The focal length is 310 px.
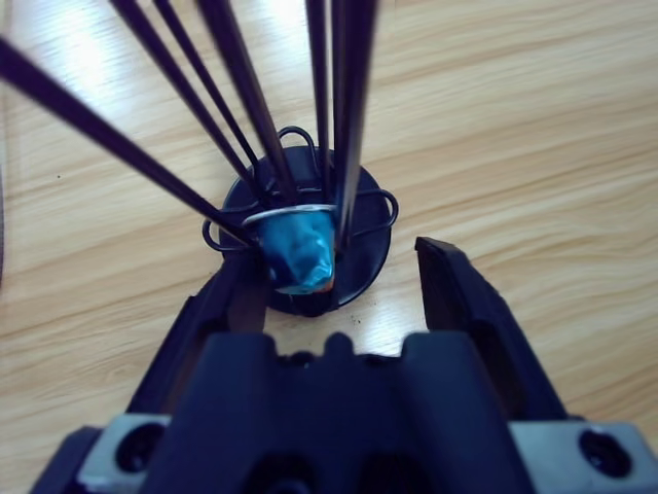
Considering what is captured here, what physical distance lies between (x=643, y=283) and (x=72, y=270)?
0.39m

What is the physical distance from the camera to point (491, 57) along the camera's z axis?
0.741 feet

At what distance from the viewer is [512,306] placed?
0.661ft

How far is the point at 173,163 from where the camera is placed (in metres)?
0.21

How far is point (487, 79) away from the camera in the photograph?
224 mm

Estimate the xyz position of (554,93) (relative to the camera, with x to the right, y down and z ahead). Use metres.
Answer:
(0.161, -0.125, 0.224)

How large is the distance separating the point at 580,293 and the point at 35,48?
1.427 feet

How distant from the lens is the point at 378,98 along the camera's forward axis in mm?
219

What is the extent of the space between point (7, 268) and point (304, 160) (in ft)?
0.69

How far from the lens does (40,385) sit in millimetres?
187

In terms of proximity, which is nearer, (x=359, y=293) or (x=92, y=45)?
(x=359, y=293)

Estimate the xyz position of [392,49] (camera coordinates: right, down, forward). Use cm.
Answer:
(4.0, -15.6, 22.5)

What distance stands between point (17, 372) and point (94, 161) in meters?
0.15

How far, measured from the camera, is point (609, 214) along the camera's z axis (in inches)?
8.35

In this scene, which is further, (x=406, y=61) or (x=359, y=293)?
(x=406, y=61)

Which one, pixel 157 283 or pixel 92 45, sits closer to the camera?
pixel 157 283

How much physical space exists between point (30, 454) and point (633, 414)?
0.39 meters

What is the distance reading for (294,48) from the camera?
0.730 ft

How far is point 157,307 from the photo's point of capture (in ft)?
0.64

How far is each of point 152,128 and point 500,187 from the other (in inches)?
9.68

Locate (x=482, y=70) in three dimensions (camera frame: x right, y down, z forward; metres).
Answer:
(0.107, -0.141, 0.224)
